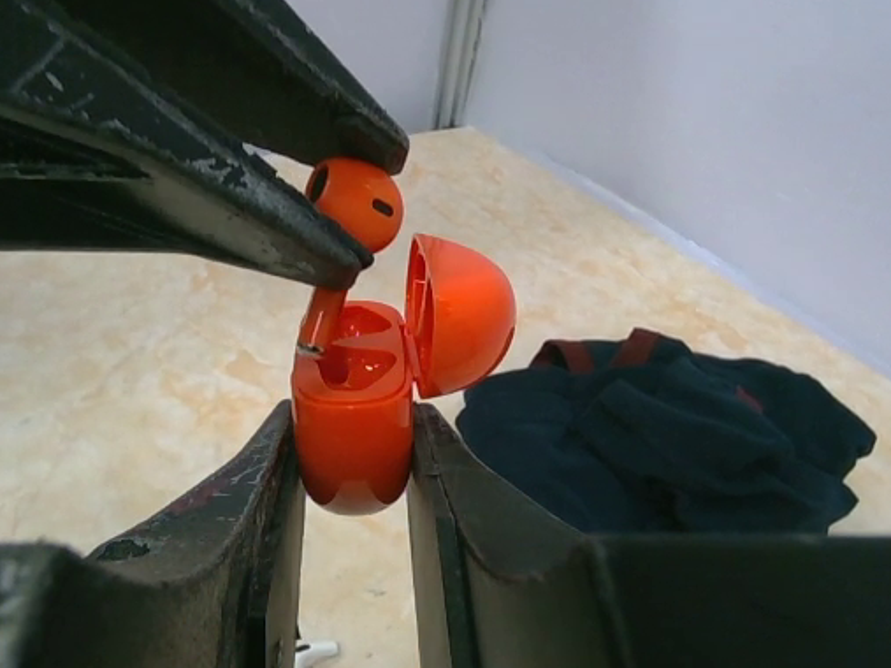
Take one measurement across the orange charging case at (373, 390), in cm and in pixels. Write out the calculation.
True size ≈ 4.9 cm
Opposite edges: (304, 484), (476, 253)
Apparent size = sqrt((476 - 304)^2 + (484 - 253)^2) = 288 px
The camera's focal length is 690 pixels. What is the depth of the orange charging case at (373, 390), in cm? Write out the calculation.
Depth = focal length * true size / apparent size = 690 * 4.9 / 288 = 11.7 cm
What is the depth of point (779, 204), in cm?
62.1
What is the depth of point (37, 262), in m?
0.560
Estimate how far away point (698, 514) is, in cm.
36.4
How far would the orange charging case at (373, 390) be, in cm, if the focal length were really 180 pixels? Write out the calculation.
Depth = focal length * true size / apparent size = 180 * 4.9 / 288 = 3.1 cm
